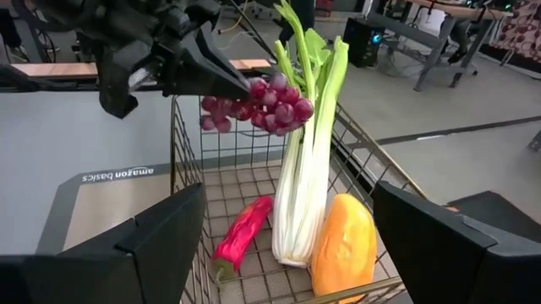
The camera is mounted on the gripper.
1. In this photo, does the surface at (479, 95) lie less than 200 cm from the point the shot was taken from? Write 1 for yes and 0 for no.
0
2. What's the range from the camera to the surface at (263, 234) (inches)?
Approximately 13.5 in.
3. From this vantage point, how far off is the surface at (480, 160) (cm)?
Approximately 207.4 cm.
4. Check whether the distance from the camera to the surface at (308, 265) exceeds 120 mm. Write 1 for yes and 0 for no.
1
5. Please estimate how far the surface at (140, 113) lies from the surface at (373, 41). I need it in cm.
Approximately 345.3 cm.
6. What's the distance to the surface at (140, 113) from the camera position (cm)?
Approximately 52.4 cm.
